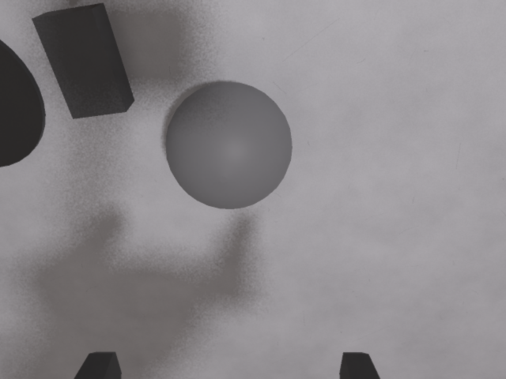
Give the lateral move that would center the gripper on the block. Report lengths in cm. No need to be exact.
My estimate is 8 cm left.

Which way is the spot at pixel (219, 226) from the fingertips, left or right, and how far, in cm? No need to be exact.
About 2 cm left, I think.

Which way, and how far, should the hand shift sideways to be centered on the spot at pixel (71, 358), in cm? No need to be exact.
Roughly 16 cm left for the spot at pixel (71, 358).

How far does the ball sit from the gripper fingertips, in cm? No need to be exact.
approx 10 cm

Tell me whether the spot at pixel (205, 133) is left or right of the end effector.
The spot at pixel (205, 133)? left.

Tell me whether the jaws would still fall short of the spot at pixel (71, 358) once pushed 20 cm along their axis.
No.

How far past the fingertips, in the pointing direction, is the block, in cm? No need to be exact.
About 15 cm.

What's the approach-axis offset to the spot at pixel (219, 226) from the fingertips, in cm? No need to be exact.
16 cm from the fingertips.

